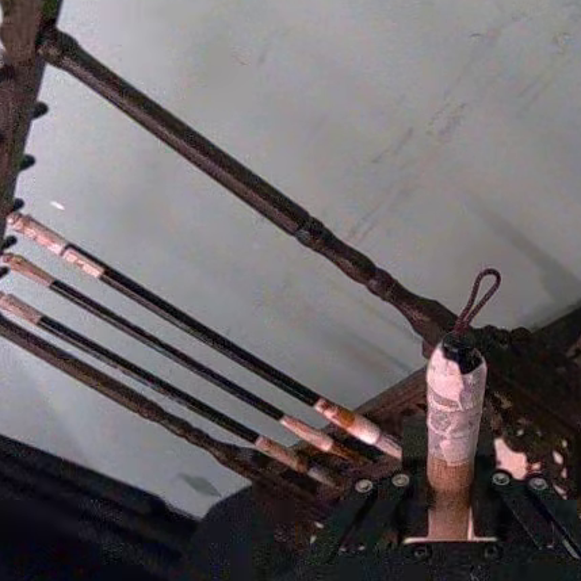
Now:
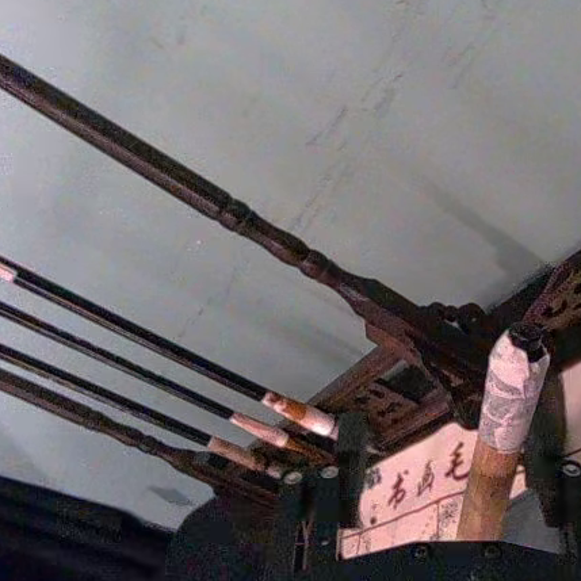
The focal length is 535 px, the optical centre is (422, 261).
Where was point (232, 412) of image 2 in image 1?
[283, 414]
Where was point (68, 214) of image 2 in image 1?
[137, 212]
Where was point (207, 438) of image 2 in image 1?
[255, 436]
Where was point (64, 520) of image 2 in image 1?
[98, 499]
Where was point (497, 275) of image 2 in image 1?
[543, 298]
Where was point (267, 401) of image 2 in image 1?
[319, 407]
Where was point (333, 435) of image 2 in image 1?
[379, 444]
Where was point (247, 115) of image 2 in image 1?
[316, 131]
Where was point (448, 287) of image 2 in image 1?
[493, 307]
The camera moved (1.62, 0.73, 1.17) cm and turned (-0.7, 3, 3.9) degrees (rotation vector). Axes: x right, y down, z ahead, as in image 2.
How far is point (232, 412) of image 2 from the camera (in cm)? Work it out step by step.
Same point in image 1: (283, 414)
Lens distortion: small
With the camera's turn undone = (283, 414) rotated by (0.7, -3, -3.9) degrees = (264, 419)
Disparity in x = 264 - 232 = 32 px
Pixels from centre = 264 - 422 = -158 px
Depth = (focal length * move right - pixels from centre * move ahead) / disparity = (535 * 1.62 - (-158) * 1.17) / 32 = (866.7 - (-184.86)) / 32 = 1051.56 / 32 = 32.9 cm
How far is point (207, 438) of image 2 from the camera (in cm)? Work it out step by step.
Same point in image 1: (255, 436)
Lens distortion: small
With the camera's turn undone = (255, 436) rotated by (0.7, -3, -3.9) degrees = (237, 444)
Disparity in x = 237 - 207 = 30 px
Pixels from centre = 237 - 422 = -185 px
Depth = (focal length * move right - pixels from centre * move ahead) / disparity = (535 * 1.62 - (-185) * 1.17) / 30 = (866.7 - (-216.45)) / 30 = 1083.15 / 30 = 36.1 cm
